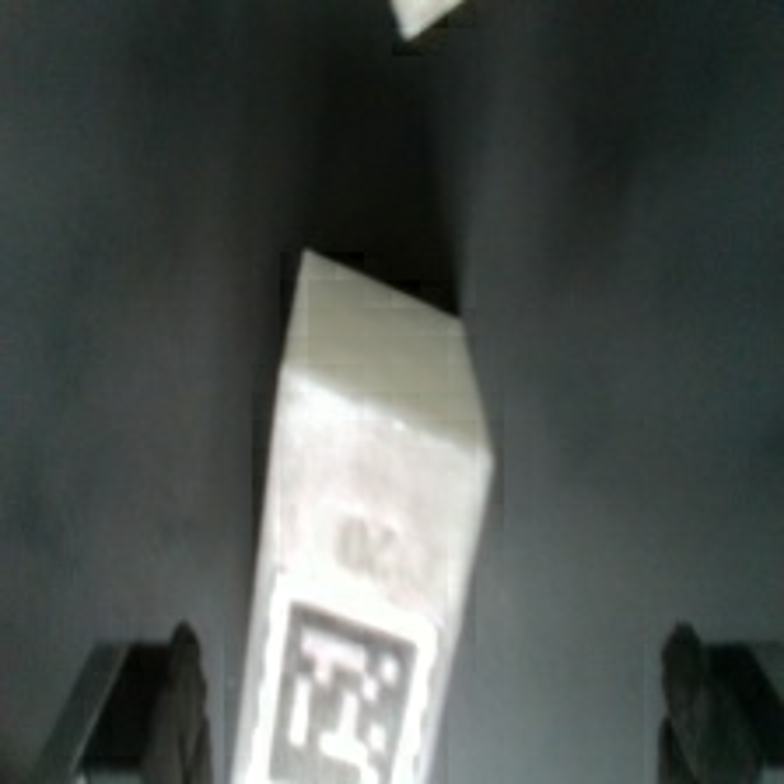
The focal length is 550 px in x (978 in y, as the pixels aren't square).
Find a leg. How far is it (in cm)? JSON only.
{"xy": [369, 491], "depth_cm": 7.8}
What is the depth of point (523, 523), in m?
0.114
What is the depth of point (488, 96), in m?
0.095
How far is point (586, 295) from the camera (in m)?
0.104
